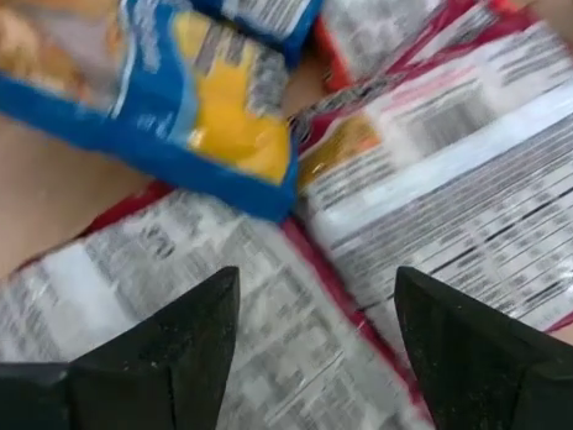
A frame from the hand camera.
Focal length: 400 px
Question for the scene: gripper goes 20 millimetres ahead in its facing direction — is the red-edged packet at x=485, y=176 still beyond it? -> yep
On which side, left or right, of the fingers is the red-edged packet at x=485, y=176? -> right
